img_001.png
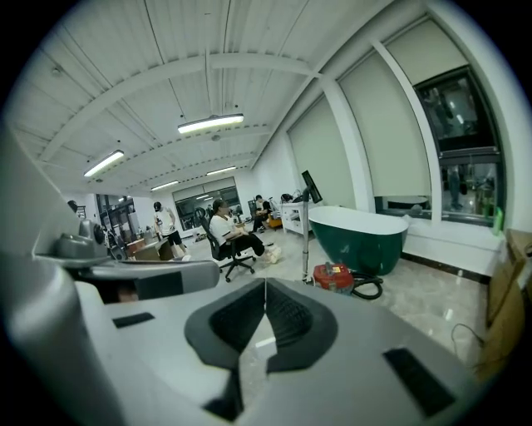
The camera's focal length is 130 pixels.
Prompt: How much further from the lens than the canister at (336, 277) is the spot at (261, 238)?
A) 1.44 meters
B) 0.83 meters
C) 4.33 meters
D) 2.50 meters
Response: D)

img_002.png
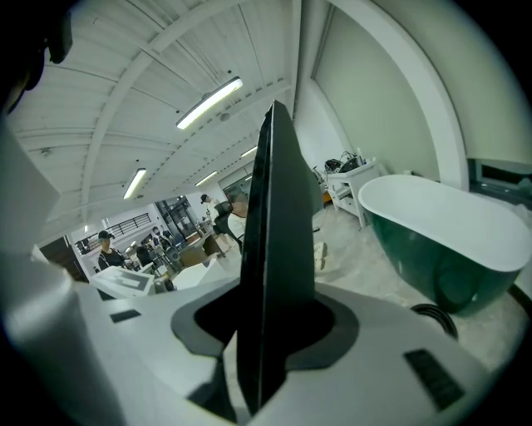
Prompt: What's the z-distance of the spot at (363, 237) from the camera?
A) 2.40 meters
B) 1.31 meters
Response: B)

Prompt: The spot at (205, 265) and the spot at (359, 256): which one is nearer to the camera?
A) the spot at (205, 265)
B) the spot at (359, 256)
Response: B)

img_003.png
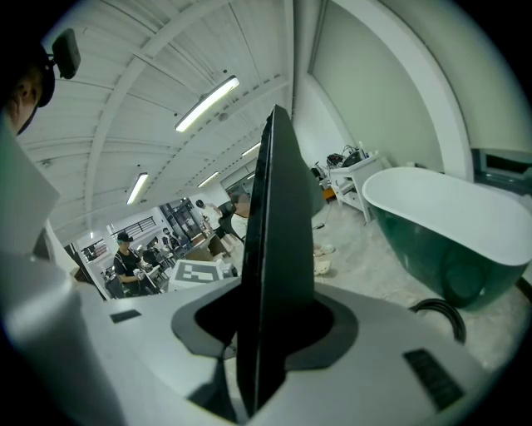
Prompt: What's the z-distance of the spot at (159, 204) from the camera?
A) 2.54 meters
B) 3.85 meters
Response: B)

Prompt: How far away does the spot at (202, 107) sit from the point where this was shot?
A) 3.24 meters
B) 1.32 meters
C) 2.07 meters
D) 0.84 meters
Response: B)

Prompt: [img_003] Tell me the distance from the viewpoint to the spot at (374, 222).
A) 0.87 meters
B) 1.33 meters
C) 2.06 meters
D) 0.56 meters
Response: B)

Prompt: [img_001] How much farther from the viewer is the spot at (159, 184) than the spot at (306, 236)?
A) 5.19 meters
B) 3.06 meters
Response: B)

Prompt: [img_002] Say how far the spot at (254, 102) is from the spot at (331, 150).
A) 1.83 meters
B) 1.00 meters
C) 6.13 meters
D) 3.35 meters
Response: A)

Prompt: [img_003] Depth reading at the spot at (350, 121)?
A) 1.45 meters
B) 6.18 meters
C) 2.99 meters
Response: A)

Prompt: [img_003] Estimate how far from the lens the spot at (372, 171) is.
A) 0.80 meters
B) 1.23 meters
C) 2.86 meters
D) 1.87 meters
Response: B)

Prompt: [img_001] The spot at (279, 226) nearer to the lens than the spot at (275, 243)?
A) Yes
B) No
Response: B)

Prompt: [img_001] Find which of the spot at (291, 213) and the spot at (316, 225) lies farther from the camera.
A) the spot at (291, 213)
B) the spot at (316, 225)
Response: A)

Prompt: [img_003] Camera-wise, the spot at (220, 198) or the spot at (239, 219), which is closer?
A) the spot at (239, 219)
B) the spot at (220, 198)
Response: A)

